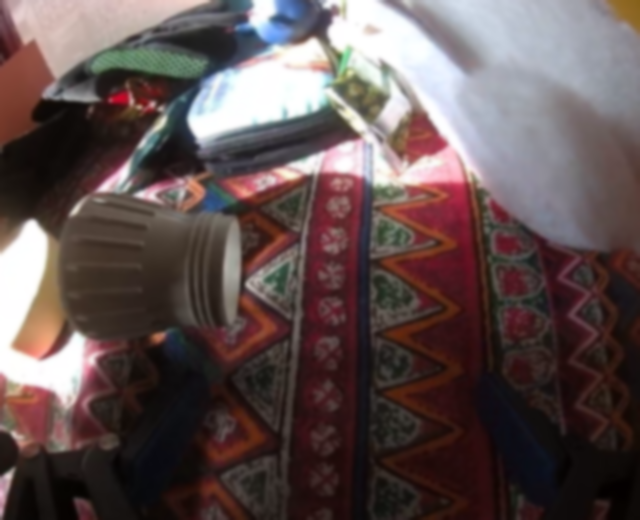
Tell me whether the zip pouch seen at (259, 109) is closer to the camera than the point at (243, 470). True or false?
false
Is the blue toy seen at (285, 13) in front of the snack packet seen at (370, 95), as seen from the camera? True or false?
false
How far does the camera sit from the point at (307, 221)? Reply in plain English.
Relative to the camera, the point at (307, 221) sits at a depth of 5.4 inches.
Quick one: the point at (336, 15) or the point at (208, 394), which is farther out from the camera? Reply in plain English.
Comparing the point at (336, 15) and the point at (208, 394), the more distant object is the point at (336, 15).
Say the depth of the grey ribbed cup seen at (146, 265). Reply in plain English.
In this image, the depth of the grey ribbed cup seen at (146, 265) is roughly 3.6 inches.
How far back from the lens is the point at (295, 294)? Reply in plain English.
Looking through the camera, the point at (295, 294) is about 4.8 inches away.
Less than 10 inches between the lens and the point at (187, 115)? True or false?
true
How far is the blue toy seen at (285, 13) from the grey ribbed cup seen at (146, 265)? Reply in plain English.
The actual distance between the blue toy seen at (285, 13) and the grey ribbed cup seen at (146, 265) is close to 8.0 inches.
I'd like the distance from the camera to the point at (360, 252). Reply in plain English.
The distance from the camera to the point at (360, 252) comes out to 5.0 inches.
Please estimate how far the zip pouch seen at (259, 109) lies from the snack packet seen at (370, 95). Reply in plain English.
distance from the zip pouch seen at (259, 109) to the snack packet seen at (370, 95) is roughly 2.3 inches
